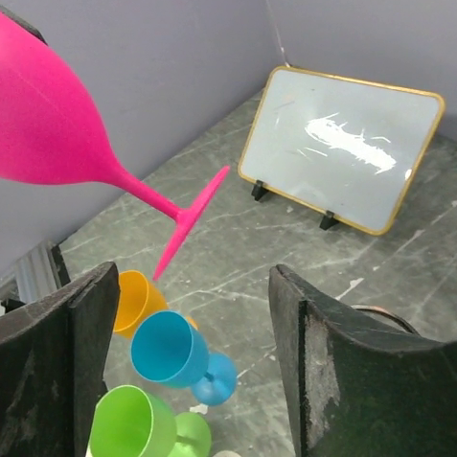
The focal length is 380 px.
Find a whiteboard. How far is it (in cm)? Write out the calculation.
Position in the image: (336, 145)
Opposite edges: (309, 207), (361, 82)
Size in pixels = sqrt((361 - 309)^2 + (207 - 82)^2) = 135 px
True size: about 20.9 cm
Distance from the camera = focal length * true size / size in pixels = 380 * 20.9 / 135 = 58.8 cm
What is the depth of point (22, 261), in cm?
88.6
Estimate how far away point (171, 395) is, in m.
0.57
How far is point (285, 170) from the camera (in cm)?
65.8
